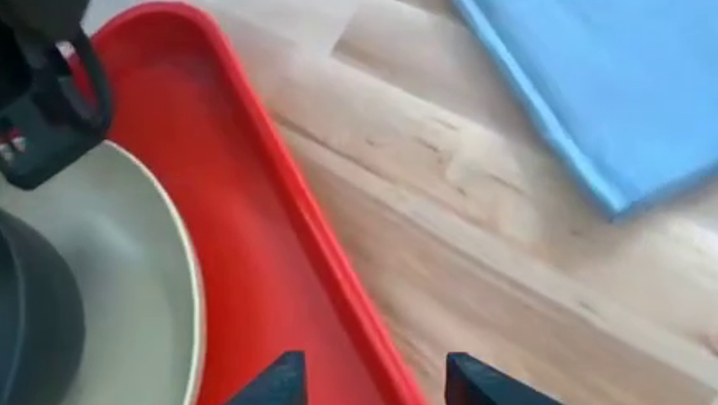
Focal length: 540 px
**Question:** Looking at the gripper, is the blue cloth located at (672,72) off to its left or its right? Answer in a sentence.
**Answer:** Pretty sure it's right.

**Question:** To line the tool tip up with the blue cloth located at (672,72), do you move up or down in the image? Answer in a sentence.
**Answer:** It's up.

**Question:** How far must the jaws travel forward to reach the level of the blue cloth located at (672,72)? Answer in a sentence.
**Answer:** The blue cloth located at (672,72) is 14.8 cm ahead.

